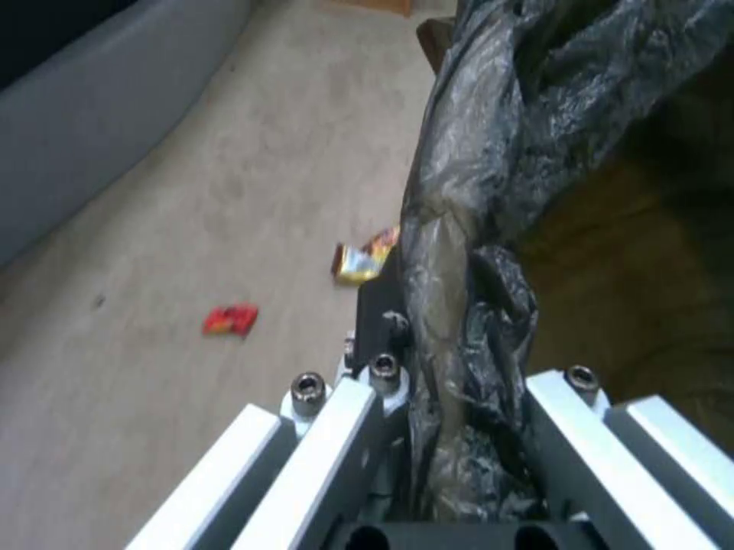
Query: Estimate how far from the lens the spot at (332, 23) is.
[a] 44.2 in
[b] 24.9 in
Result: a
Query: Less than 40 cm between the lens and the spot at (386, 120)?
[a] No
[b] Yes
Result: a
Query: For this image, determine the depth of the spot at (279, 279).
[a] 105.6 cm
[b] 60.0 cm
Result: b
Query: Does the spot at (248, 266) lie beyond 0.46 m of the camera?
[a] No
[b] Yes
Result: b
